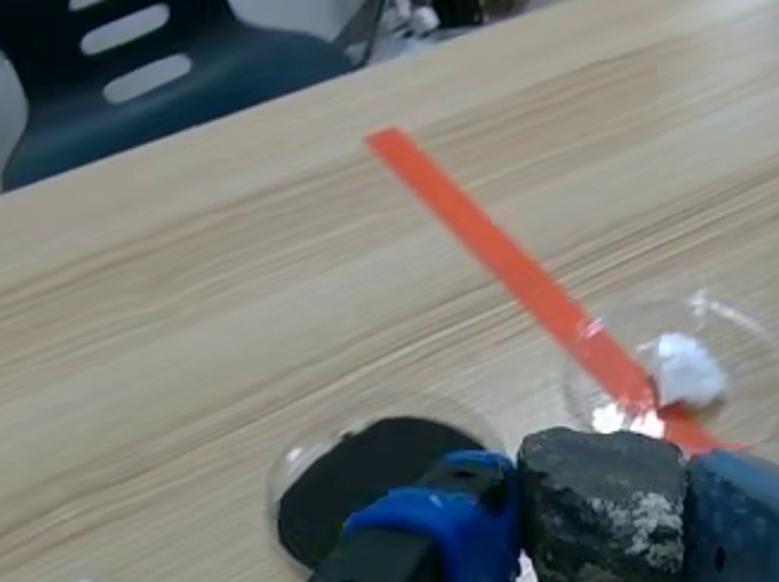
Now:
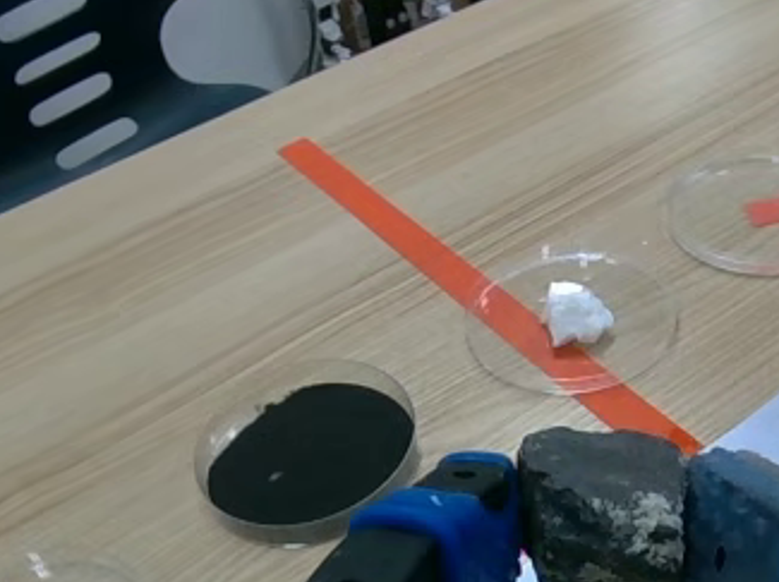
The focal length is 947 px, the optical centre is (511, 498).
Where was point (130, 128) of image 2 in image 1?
[183, 65]
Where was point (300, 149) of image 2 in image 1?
[390, 140]
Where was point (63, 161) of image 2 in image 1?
[111, 94]
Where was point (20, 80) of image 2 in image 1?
[74, 5]
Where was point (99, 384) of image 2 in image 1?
[161, 386]
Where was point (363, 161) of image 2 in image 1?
[457, 161]
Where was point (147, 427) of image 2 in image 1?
[212, 443]
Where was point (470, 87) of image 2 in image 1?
[576, 90]
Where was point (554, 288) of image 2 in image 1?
[665, 339]
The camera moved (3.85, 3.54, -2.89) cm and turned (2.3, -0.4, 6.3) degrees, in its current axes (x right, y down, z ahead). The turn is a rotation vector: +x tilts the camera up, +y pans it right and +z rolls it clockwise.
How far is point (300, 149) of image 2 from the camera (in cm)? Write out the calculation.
Match in image 1: (390, 140)
Lens distortion: small
Corrected for the turn = (390, 140) rotated by (-2.3, 0.4, -6.3) degrees = (362, 198)
Parallax in x = 362 - 300 = 62 px
Pixels from centre = 362 - 511 = -149 px
Depth = (focal length * move right - pixels from centre * move ahead) / parallax = (947 * 3.85 - (-149) * (-2.89)) / 62 = (3645.95 - 430.61) / 62 = 3215.34 / 62 = 51.9 cm
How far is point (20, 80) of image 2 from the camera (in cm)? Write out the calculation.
Match in image 1: (74, 5)
Lens distortion: too large to triangulate
Estimated depth ≈ 98.8 cm
